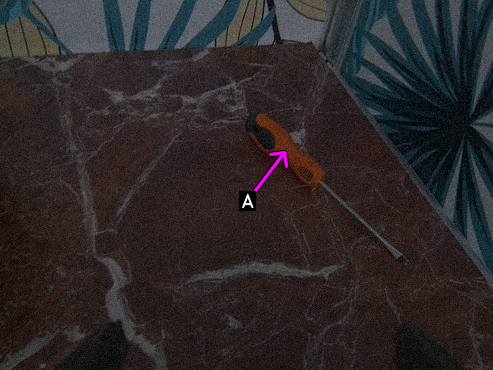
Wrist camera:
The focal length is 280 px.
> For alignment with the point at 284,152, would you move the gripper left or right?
right
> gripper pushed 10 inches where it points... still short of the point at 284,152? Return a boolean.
false
